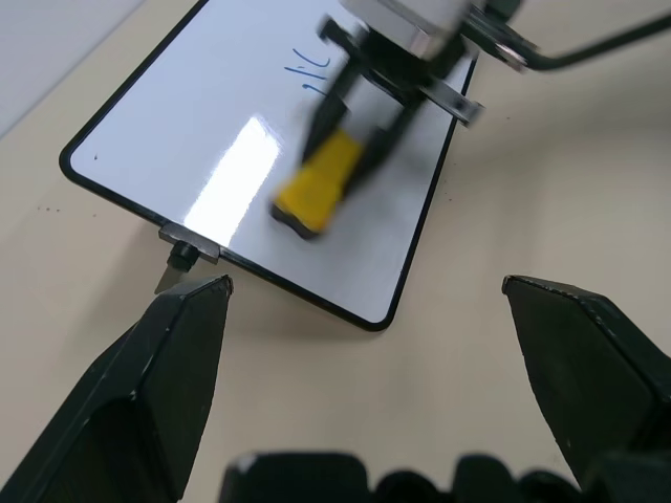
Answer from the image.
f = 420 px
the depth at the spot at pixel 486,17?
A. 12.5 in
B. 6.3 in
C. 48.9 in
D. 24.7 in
B
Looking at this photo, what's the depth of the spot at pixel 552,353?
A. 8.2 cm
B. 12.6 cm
A
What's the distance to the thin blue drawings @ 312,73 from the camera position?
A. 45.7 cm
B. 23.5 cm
B
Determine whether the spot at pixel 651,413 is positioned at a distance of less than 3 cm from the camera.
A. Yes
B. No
B
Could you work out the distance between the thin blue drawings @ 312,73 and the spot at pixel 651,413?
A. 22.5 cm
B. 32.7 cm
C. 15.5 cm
A
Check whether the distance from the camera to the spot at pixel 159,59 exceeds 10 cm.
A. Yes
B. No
A
